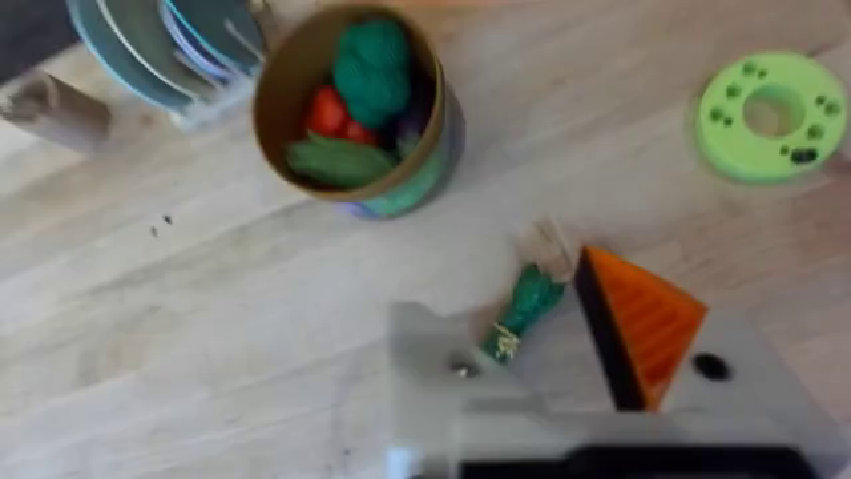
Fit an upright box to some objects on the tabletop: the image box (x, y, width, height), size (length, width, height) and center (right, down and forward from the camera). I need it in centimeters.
1. lime green ring: [695, 52, 152, 130], [8.9, 8.7, 2.2], [23.8, -8.3, 34.3] cm
2. brown round container: [254, 5, 209, 213], [14.2, 13.9, 9.6], [-4.3, -8.9, 38.0] cm

